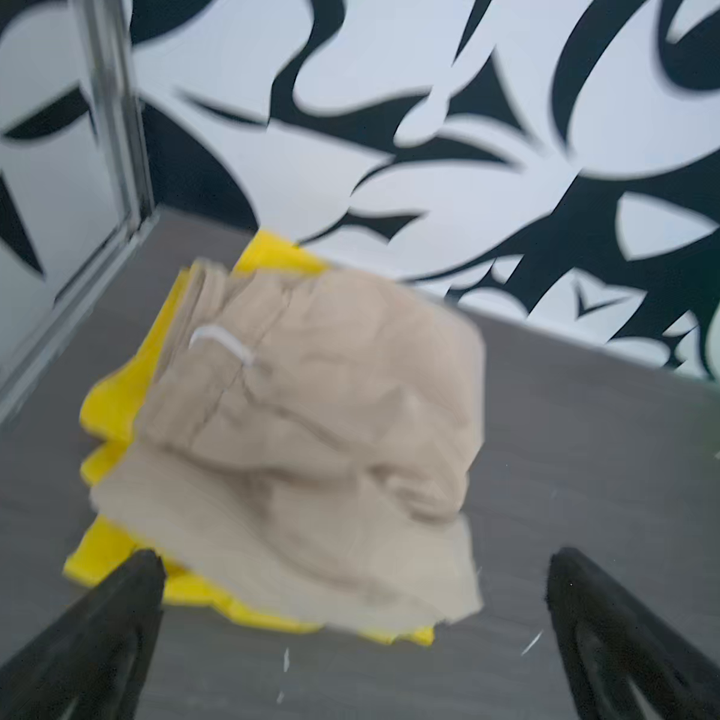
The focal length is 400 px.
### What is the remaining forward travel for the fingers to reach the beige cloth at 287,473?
~0.148 meters

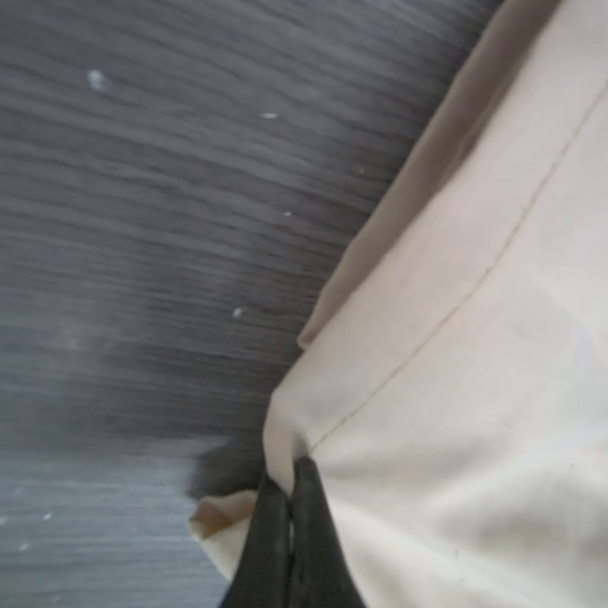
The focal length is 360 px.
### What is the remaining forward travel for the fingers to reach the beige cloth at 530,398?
~0.010 meters

